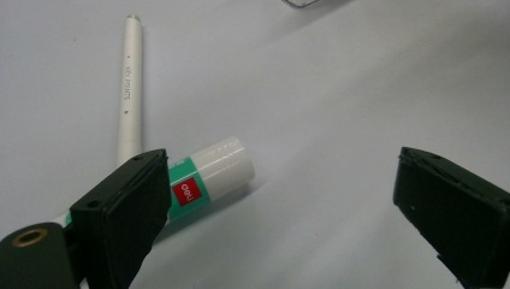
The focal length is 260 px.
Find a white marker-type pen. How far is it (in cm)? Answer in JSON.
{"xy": [130, 90], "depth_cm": 16.2}
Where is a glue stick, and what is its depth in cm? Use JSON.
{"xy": [207, 178], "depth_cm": 12.2}
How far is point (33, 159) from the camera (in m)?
0.15
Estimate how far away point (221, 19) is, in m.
0.22
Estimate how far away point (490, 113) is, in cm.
18.4
